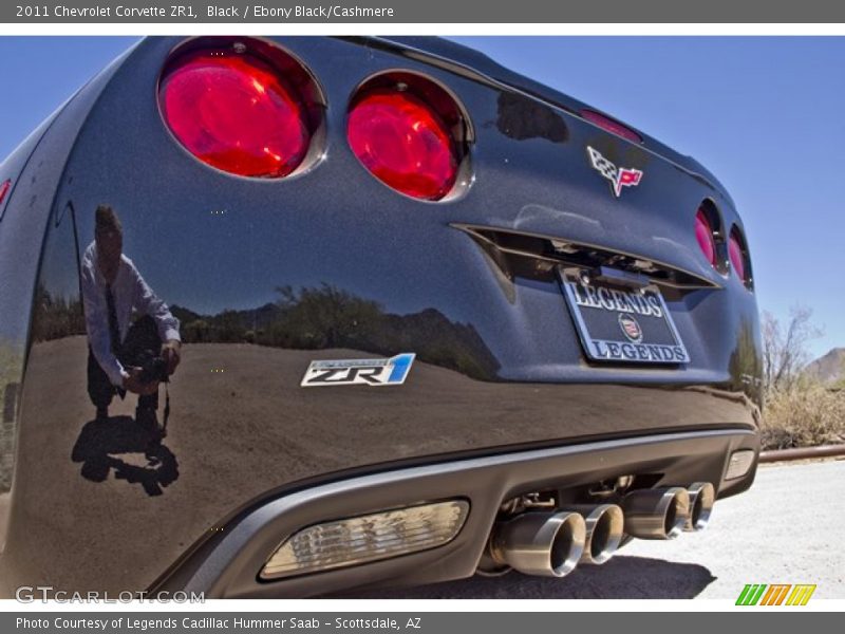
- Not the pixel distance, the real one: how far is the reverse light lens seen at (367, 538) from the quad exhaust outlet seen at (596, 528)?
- 55 cm.
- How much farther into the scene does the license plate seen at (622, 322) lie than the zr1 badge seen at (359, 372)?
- 50 cm.
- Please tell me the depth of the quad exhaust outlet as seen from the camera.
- 218 cm.
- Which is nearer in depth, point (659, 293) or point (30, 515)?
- Point (30, 515).
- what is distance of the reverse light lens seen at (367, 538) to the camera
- 179 cm.
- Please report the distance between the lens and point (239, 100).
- 177 cm.
